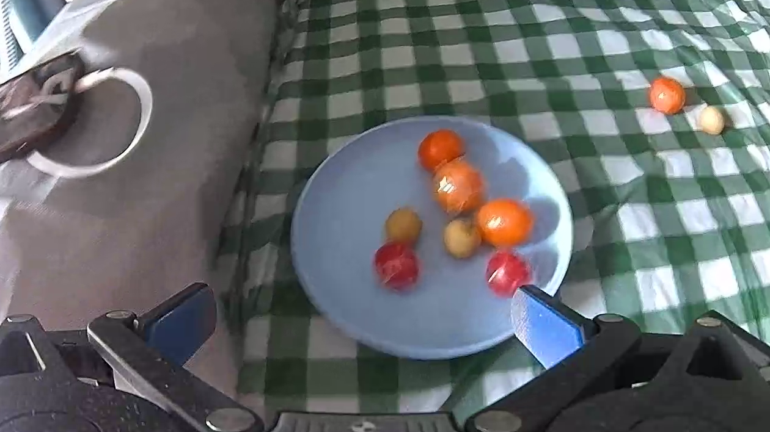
quick one: does the phone at column 25, row 113 move right or left to get to the small yellowish fruit at column 463, row 238? Answer: right
From this view, does the small yellowish fruit at column 463, row 238 appear narrower than 2.4 inches? Reply YES or NO. Answer: YES
The phone at column 25, row 113 won't move. To reach it, does the small yellowish fruit at column 463, row 238 go up or down in the image? Answer: up
